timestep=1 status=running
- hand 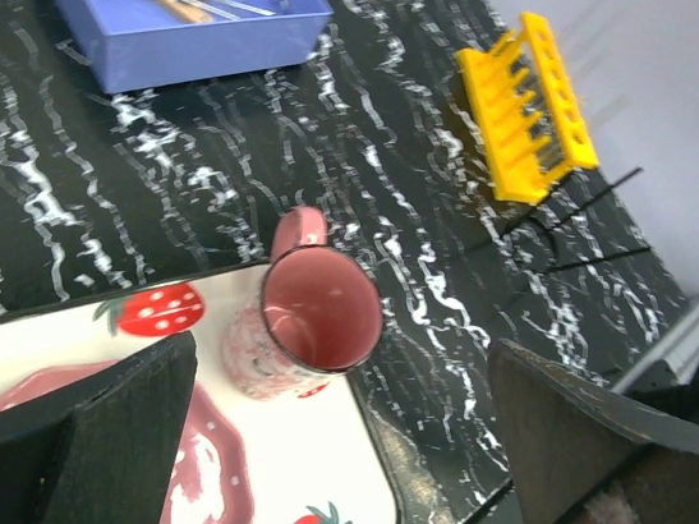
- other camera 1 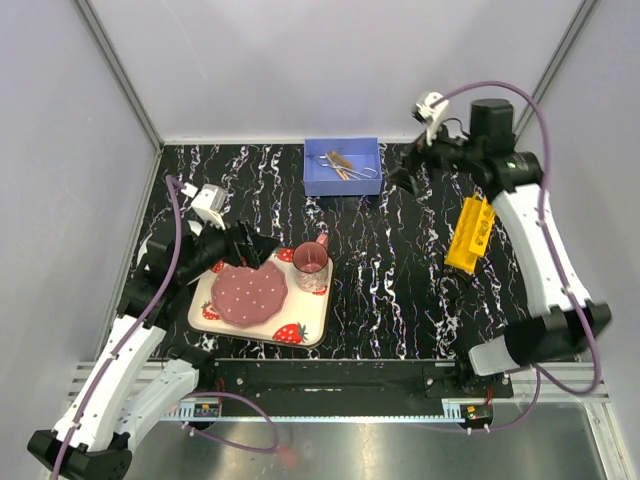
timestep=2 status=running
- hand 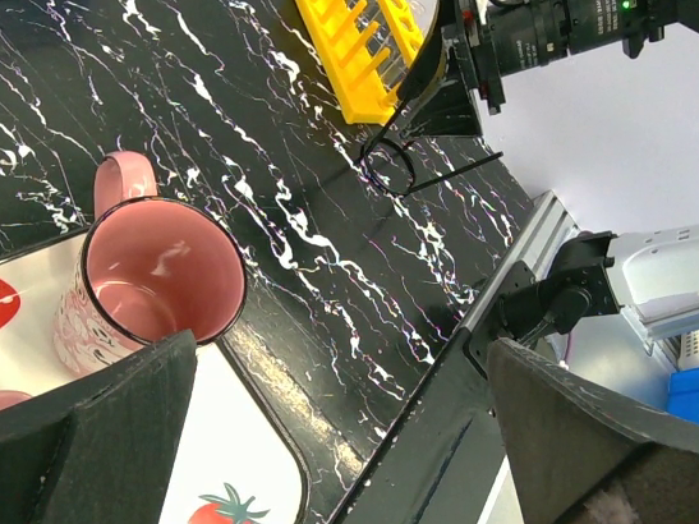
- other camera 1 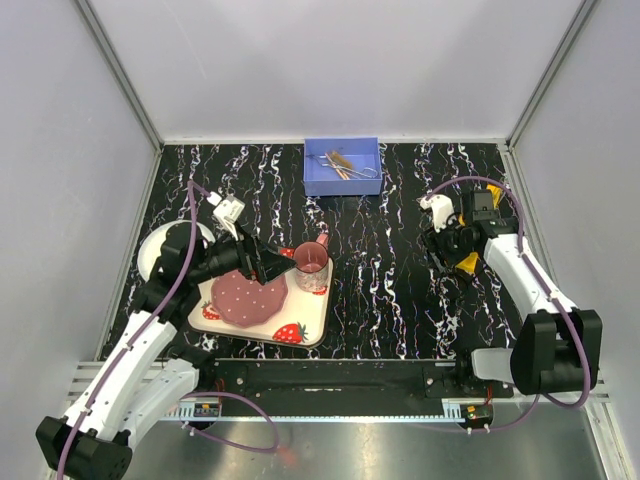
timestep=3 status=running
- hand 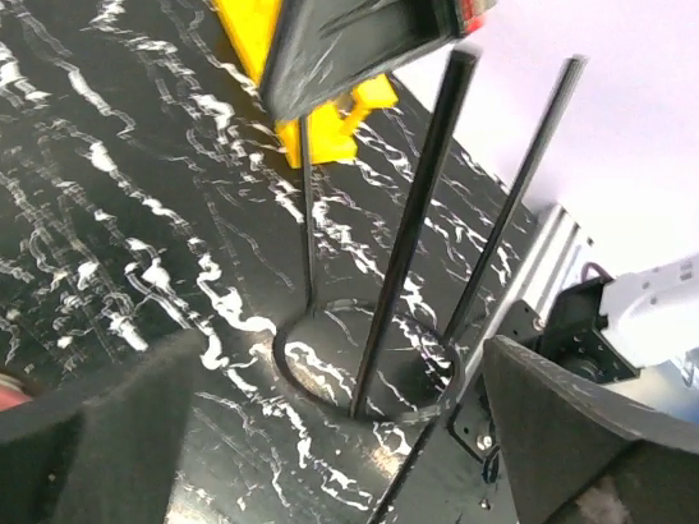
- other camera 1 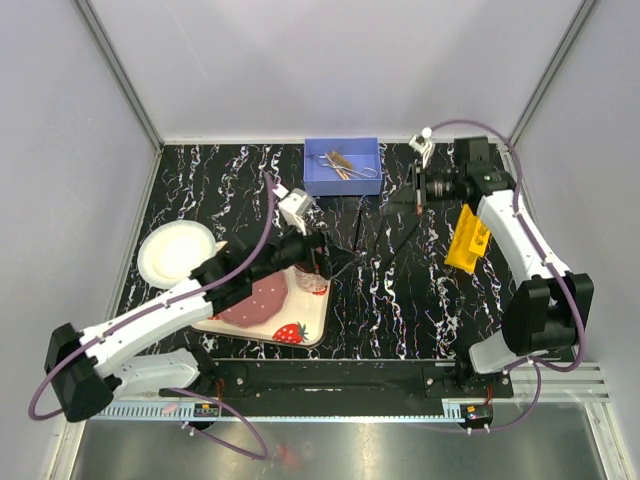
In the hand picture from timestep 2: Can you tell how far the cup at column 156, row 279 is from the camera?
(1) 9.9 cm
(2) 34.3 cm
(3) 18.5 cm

2

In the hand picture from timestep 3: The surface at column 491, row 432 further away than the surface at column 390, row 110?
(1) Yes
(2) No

2

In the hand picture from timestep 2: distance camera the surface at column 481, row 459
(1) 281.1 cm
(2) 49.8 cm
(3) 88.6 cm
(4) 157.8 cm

2

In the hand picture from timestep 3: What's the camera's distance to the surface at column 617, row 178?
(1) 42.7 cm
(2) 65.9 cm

2

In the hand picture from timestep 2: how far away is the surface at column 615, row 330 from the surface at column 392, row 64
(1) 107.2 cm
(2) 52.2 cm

2

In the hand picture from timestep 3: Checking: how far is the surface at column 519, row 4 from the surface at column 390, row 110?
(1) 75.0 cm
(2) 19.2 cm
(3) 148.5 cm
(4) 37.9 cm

2

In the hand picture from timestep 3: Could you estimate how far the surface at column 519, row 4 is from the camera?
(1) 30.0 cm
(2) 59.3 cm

2

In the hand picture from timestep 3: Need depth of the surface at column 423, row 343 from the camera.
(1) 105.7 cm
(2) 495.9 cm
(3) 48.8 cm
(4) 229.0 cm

3

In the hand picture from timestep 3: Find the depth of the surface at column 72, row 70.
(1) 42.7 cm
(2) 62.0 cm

1

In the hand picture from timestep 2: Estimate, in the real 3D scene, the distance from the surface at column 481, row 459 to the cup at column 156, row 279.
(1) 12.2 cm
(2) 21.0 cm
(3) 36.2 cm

3

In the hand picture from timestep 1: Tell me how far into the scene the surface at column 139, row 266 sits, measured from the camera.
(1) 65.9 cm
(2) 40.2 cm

2

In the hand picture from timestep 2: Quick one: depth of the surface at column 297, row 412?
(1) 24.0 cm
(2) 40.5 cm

2

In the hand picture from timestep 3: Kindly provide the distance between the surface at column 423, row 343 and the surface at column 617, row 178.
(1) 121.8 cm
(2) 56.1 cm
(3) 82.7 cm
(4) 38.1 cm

4

